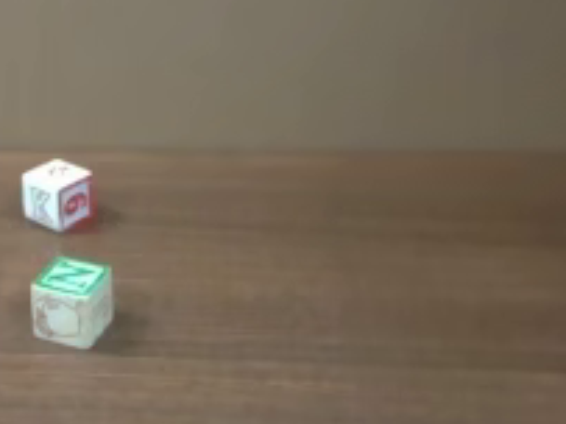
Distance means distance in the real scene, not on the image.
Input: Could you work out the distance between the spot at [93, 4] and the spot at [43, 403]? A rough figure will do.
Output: 30 cm
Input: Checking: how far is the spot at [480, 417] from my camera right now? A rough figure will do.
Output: 40 cm
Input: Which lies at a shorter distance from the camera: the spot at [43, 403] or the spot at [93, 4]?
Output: the spot at [43, 403]
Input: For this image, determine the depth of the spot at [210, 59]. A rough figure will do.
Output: 61 cm
